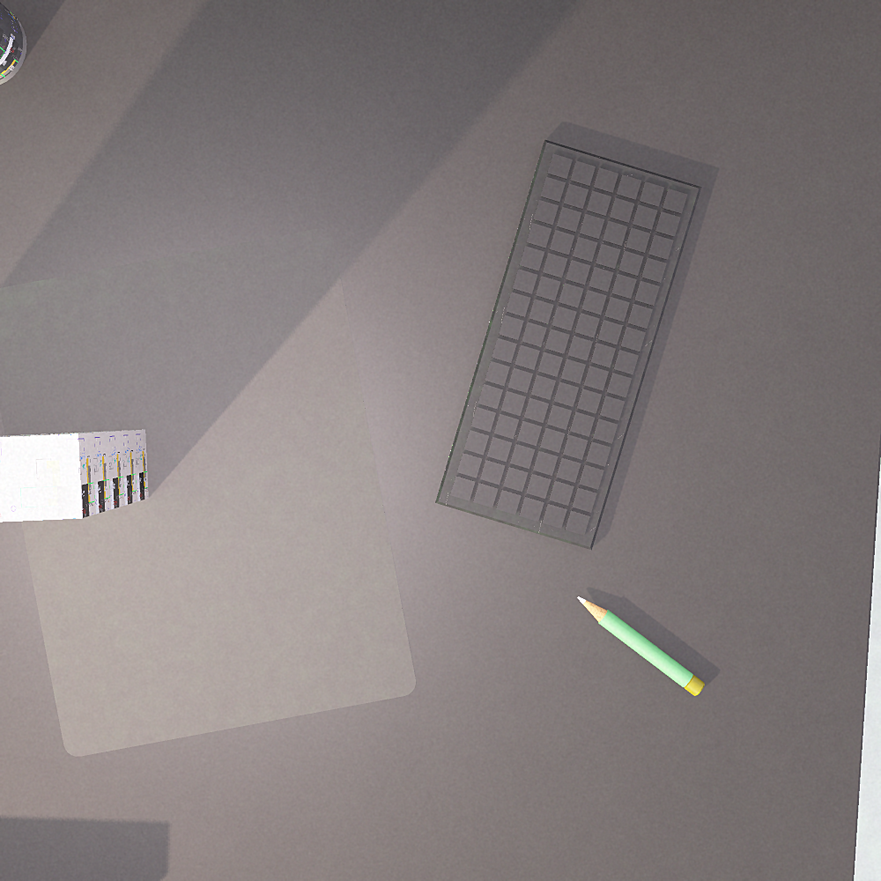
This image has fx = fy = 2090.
Prompt: what is distance of the marker @ (645,648) to the camera
[meters] Return JSON.
Response: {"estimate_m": 1.7}

Prompt: Find the distance between the marker @ (645,648) and the point at (11,48). [meters] Return JSON.
Response: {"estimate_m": 0.7}

Prompt: Range to the keyboard @ (568,344) in meters? Return JSON.
Response: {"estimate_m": 1.7}

Prompt: Work out how far the point at (714,34) is from the camera's viewpoint. [meters] Return JSON.
Response: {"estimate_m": 1.7}

Prompt: Work out how far the point at (714,34) is from the keyboard @ (568,344). [meters] Return JSON.
Response: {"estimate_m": 0.3}

Prompt: From the point at (689,581), how far is the point at (566,166) in meters? Return JSON.
Response: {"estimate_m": 0.3}

Prompt: Estimate the distance between the camera and the point at (11,48). [meters] Return JSON.
Response: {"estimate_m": 1.6}

